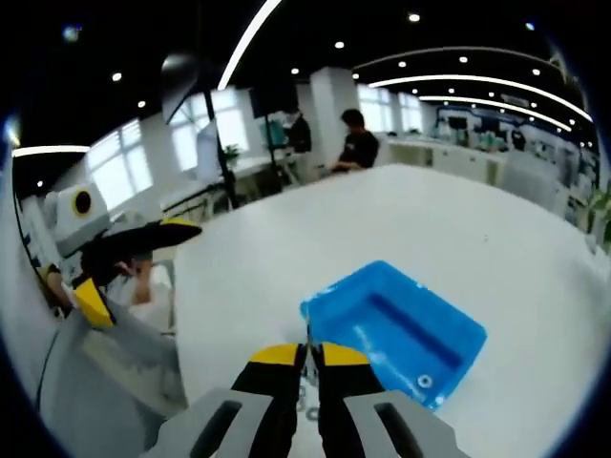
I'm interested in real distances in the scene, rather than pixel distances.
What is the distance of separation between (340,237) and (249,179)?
2.48 metres

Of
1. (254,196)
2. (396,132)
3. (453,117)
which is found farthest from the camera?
(396,132)

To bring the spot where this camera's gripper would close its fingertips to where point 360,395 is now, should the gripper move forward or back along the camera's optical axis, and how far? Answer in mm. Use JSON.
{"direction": "back", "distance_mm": 72}

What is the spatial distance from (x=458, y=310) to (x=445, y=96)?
6.38 meters

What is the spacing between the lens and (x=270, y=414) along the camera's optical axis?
0.145 feet

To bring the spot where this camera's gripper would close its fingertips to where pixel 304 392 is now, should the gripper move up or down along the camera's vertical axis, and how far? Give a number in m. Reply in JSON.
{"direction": "down", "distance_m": 0.092}

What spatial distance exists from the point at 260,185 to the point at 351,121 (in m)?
1.51

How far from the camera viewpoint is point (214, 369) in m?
0.20

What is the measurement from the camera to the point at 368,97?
3.92m

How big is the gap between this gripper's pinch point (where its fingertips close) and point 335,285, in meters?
0.11

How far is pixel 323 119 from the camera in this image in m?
3.37

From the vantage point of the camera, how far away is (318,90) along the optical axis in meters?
3.04

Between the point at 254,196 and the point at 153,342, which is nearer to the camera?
the point at 153,342

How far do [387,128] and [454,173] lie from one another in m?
3.40

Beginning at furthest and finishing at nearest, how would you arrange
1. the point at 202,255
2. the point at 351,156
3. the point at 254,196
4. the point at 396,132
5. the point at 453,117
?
the point at 396,132, the point at 453,117, the point at 254,196, the point at 351,156, the point at 202,255

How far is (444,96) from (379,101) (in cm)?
200.9

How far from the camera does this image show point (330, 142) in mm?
3536

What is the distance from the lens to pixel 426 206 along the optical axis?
1.651 feet

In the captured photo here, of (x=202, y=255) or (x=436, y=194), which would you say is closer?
(x=202, y=255)

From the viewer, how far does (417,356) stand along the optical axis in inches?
6.89

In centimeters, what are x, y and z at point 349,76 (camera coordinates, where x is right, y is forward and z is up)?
(80.1, 283.6, 321.0)

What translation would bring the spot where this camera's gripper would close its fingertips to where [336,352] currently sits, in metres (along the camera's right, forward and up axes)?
(0.009, -0.040, 0.010)

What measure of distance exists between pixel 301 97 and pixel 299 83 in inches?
14.42

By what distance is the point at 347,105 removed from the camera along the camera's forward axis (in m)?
3.10

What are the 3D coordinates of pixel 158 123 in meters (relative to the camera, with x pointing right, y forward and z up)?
(-2.805, 2.512, 2.267)

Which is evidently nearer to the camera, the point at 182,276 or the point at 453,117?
the point at 182,276

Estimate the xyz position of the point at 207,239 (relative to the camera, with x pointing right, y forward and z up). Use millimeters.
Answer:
(-286, 527, 11)
